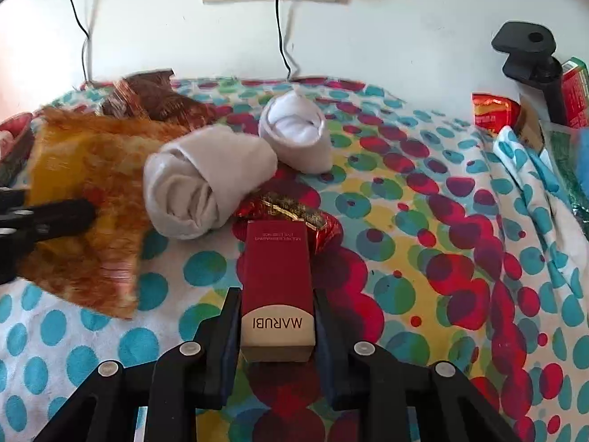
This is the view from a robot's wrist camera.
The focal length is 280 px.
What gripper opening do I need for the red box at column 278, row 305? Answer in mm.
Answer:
about 27 mm
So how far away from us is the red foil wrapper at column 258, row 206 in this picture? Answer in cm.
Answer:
about 15.7 cm
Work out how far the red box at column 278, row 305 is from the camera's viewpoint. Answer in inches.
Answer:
about 4.1 in
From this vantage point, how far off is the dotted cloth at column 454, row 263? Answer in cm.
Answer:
about 14.5 cm
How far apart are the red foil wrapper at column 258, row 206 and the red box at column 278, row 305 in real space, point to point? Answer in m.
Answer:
about 0.069 m
